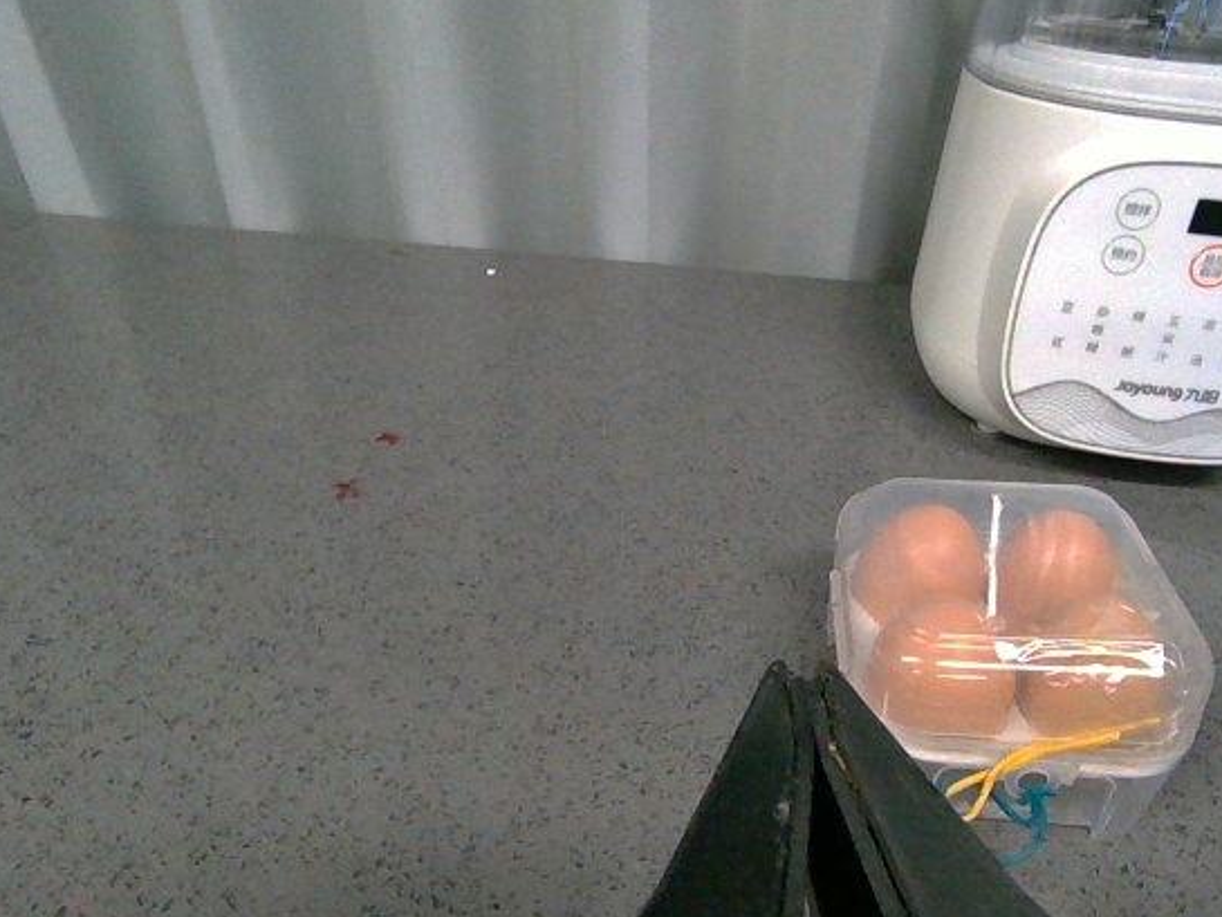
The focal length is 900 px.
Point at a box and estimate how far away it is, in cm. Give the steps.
Location: (1005, 622)
Edge pixels: (833, 579), (1207, 699)
Size in pixels = √((1207 - 833)² + (699 - 579)²) = 393 px
Actual size ≈ 10.7 cm
Distance = focal length · actual size / size in pixels = 900 · 10.7 / 393 = 24.5 cm
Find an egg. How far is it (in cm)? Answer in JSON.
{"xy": [924, 554], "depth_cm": 27.6}
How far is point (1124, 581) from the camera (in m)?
0.272
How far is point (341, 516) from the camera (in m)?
0.377
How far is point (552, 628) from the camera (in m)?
0.322
